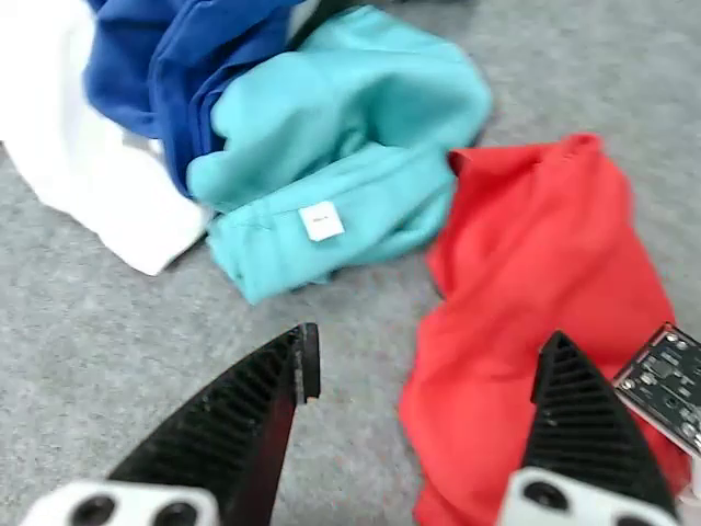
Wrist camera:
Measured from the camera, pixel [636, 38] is 29.9 cm away.
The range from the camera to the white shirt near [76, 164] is 30.4 cm.
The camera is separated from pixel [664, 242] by 29.9 cm.
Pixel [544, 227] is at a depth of 27.8 cm.
